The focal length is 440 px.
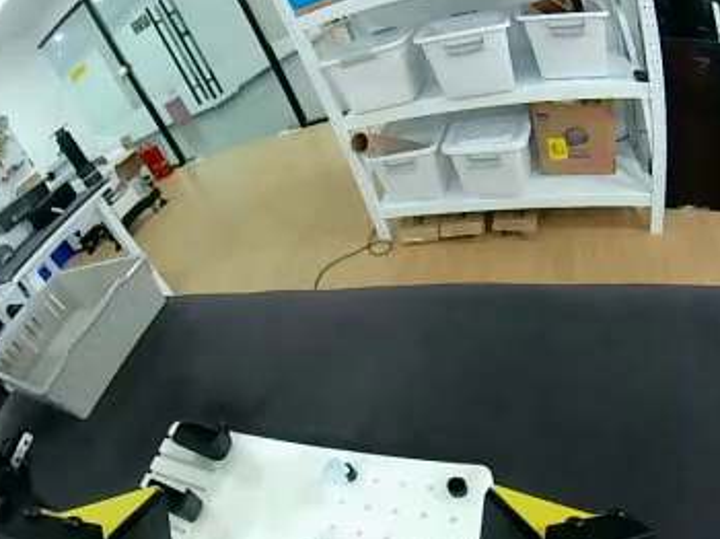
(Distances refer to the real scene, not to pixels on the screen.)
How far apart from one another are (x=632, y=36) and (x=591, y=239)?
2.863 feet

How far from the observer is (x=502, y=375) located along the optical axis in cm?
30.9

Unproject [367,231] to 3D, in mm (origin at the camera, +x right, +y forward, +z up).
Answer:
(34, 2040, 179)

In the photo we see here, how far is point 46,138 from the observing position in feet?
12.544

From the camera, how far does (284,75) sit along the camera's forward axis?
347.9 cm

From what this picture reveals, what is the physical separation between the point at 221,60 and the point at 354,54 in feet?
8.998

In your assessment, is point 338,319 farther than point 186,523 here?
Yes

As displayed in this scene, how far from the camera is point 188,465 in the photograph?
0.331m

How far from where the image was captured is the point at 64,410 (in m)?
0.480

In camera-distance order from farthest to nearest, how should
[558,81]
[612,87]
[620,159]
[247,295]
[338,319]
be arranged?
1. [620,159]
2. [558,81]
3. [612,87]
4. [247,295]
5. [338,319]

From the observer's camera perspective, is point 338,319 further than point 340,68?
No

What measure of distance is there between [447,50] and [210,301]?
3.601ft

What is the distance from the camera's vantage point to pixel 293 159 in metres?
3.170

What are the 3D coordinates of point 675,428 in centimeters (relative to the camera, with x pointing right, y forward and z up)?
(21.4, 22.0, -9.5)

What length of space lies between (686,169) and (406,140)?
3.756 ft

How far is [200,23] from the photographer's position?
3276mm

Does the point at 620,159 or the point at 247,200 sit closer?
the point at 620,159

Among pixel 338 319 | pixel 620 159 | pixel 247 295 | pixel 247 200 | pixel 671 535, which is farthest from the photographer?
pixel 247 200

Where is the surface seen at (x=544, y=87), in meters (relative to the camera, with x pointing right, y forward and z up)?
(0.591, 1.240, 0.610)

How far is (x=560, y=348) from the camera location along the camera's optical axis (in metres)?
0.308

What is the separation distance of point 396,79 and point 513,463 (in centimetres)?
139.1

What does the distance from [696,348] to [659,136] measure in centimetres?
132.5

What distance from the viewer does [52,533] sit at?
0.055m
